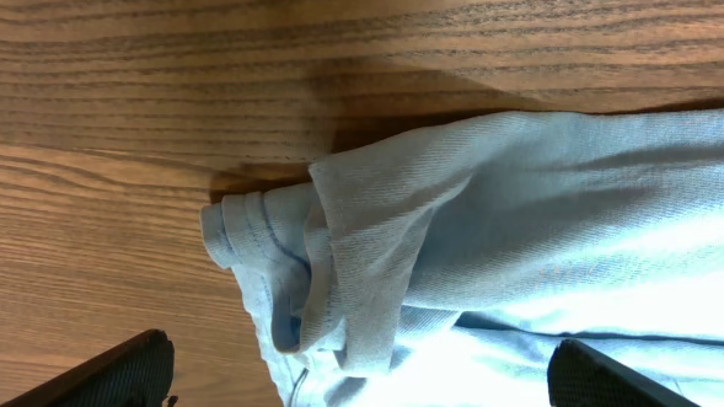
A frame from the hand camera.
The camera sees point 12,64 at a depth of 134 millimetres.
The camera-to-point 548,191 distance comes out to 124 millimetres.
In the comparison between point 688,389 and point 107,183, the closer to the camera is point 107,183.
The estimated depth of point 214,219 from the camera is 149 millimetres.
